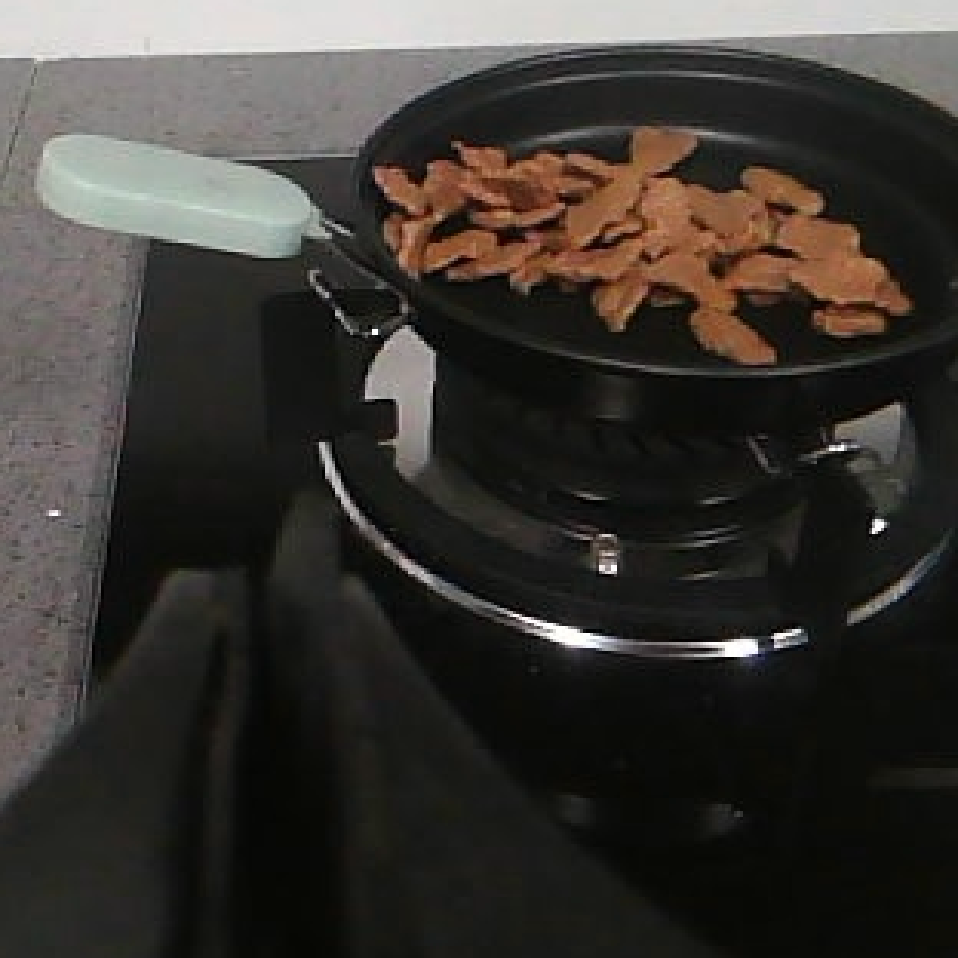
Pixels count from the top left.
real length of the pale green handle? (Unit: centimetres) 6.7cm
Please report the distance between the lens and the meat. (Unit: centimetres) 38.3cm
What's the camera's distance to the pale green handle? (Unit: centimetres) 34.2cm
